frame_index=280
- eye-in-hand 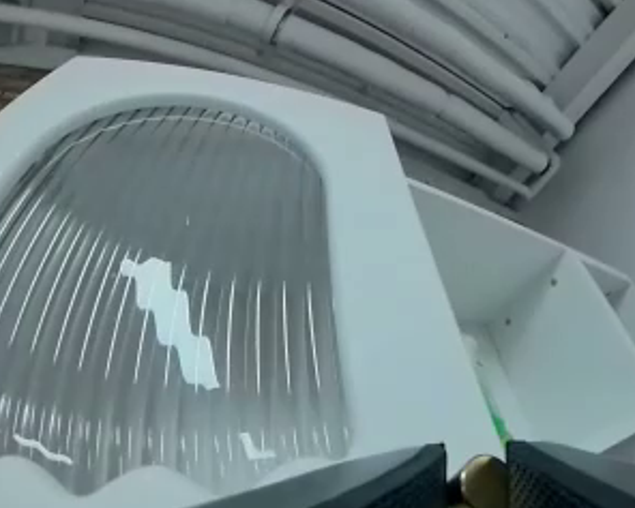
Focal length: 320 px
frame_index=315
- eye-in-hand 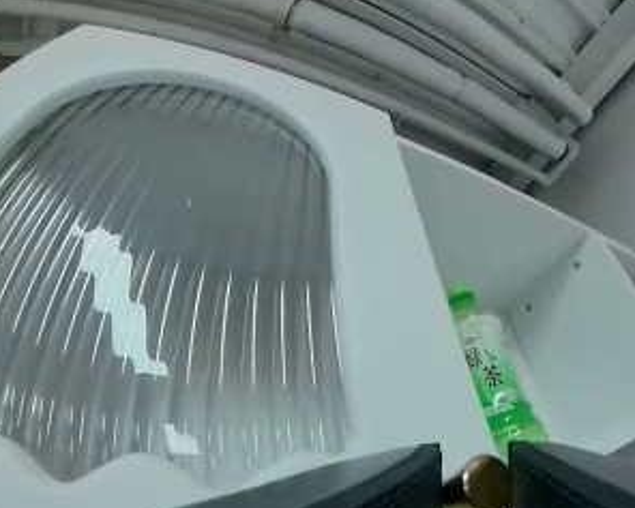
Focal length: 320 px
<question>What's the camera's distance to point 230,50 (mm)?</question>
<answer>845 millimetres</answer>
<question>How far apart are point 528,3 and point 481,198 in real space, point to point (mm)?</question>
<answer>1215 millimetres</answer>
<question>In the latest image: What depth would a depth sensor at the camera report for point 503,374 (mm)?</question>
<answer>253 millimetres</answer>
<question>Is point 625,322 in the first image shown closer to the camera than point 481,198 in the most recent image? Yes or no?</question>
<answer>No</answer>
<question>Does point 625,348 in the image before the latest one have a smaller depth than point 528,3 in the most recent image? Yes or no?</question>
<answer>Yes</answer>
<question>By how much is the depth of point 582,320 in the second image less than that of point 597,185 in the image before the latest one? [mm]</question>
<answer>525 millimetres</answer>
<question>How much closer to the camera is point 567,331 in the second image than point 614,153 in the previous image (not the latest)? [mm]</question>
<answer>454 millimetres</answer>
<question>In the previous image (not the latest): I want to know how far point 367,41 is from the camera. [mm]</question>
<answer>959 millimetres</answer>
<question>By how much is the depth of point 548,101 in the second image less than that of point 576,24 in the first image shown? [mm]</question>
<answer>147 millimetres</answer>
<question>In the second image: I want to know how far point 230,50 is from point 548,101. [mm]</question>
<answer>920 millimetres</answer>
